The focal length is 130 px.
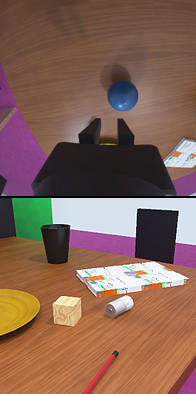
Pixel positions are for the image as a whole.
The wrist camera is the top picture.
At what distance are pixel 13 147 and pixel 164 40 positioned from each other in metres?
2.212

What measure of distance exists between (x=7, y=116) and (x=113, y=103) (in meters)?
1.342

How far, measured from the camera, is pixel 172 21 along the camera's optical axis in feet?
0.743

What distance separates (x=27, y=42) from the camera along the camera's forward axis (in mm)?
260

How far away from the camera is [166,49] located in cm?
25.8

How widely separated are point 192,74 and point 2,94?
5.443 feet

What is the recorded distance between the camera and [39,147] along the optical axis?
1.614 metres

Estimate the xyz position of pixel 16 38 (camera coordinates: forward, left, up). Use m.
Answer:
(0.254, 0.198, 0.138)

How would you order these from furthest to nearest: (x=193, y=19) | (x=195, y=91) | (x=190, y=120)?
1. (x=190, y=120)
2. (x=195, y=91)
3. (x=193, y=19)

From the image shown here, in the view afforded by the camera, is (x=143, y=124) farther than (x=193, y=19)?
Yes

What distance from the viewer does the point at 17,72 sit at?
29.4cm

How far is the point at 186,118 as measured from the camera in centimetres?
34.6

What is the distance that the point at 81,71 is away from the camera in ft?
0.956

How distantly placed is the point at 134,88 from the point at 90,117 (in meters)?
0.147

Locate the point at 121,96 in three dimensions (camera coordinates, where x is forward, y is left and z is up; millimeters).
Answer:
(247, -43, 3)

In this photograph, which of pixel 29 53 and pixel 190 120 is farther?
pixel 190 120

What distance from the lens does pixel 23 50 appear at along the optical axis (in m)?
0.269

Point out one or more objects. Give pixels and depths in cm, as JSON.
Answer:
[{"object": "book", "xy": [185, 152], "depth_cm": 40.9}, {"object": "ball", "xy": [122, 95], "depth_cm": 24.6}]
